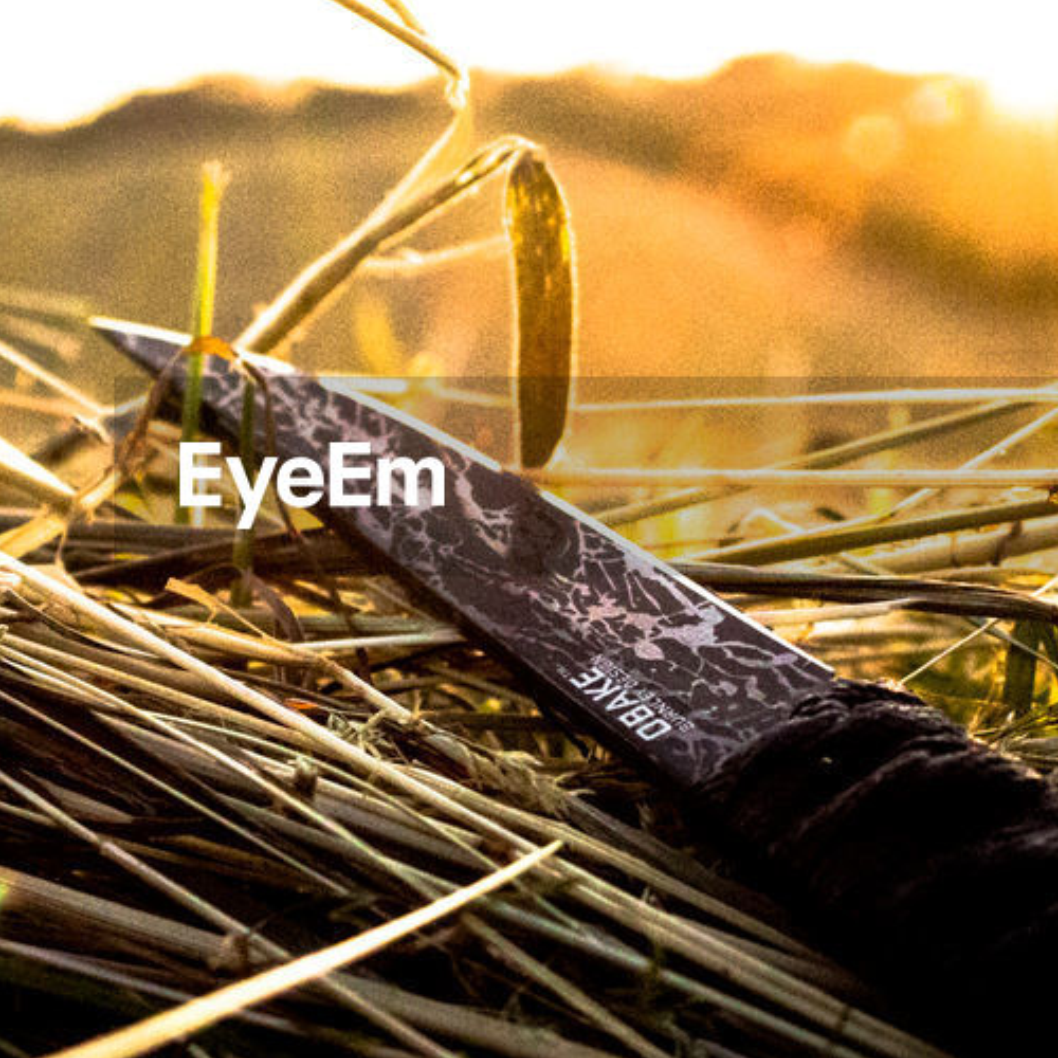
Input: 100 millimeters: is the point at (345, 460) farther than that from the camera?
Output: Yes.
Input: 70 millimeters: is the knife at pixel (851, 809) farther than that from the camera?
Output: Yes.
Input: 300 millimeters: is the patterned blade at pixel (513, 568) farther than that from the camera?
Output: No.
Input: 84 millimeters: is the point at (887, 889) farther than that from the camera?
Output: Yes.
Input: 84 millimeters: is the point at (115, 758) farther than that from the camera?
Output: Yes.
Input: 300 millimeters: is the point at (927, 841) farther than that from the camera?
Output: No.
